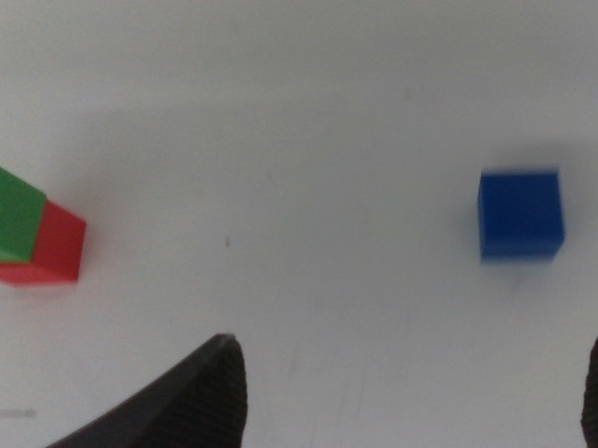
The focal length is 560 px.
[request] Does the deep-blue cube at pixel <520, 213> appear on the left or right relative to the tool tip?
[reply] right
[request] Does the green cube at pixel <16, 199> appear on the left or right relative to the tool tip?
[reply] left
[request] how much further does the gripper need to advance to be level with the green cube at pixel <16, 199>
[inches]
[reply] 9.6 in
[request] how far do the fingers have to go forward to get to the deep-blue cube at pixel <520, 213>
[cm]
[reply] 24.4 cm
